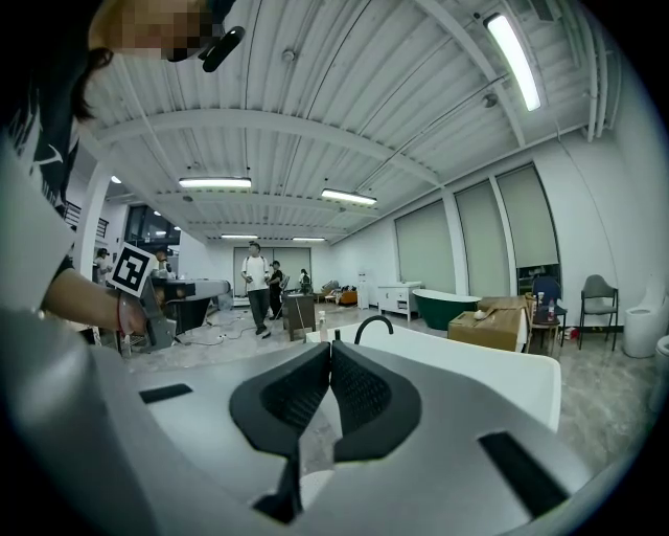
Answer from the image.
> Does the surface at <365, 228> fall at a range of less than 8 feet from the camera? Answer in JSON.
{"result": false}
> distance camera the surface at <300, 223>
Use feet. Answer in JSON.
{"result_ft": 17.0}
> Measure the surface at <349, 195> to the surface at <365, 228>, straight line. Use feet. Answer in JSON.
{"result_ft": 8.6}
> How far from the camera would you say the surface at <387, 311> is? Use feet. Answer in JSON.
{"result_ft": 13.7}
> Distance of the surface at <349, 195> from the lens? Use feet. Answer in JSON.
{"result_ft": 9.4}
